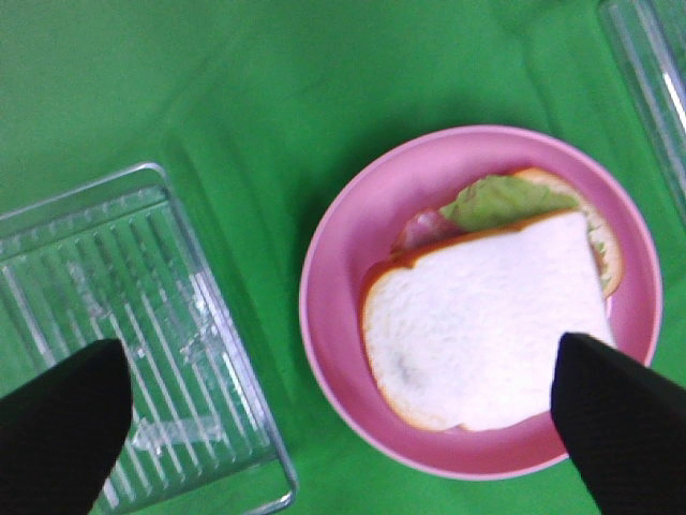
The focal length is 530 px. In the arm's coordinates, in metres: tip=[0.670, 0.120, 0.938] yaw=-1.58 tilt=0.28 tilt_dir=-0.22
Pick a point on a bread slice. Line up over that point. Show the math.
Bread slice: pixel (467, 315)
Going straight down, the gripper lands at: (315, 263)
Offset right in the image ≈ 0.082 m
Offset up in the image ≈ -0.025 m
Image right, in the arm's axes = (cos(yaw), sin(yaw)) = (cos(-1.58), sin(-1.58)) = (-0.009, -1.000)
Image up, in the arm's axes = (-sin(yaw), cos(yaw)) = (1.000, -0.009)
Move = offset right * image right + offset up * image up = 0.082 * (-0.009, -1.000) + (-0.025) * (1.000, -0.009) = (-0.026, -0.082) m
New position = tip + move = (0.670, 0.120) + (-0.026, -0.082) = (0.644, 0.038) m
Distance to move = sqrt((-0.026)^2 + (-0.082)^2) = 0.086 m
Lined up already (within 0.02 m)? 0.086 >= 0.02, so no
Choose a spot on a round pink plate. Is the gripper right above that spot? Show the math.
Round pink plate: pixel (422, 174)
Going straight down, the gripper lands at: (315, 263)
Offset right in the image ≈ 0.066 m
Offset up in the image ≈ 0.052 m
Image right, in the arm's axes = (cos(yaw), sin(yaw)) = (cos(-1.58), sin(-1.58)) = (-0.009, -1.000)
Image up, in the arm's axes = (-sin(yaw), cos(yaw)) = (1.000, -0.009)
Move = offset right * image right + offset up * image up = 0.066 * (-0.009, -1.000) + 0.052 * (1.000, -0.009) = (0.051, -0.066) m
New position = tip + move = (0.670, 0.120) + (0.051, -0.066) = (0.721, 0.054) m
Distance to move = sqrt(0.051^2 + (-0.066)^2) = 0.083 m
Lined up (within 0.02 m)? 0.083 >= 0.02, so no
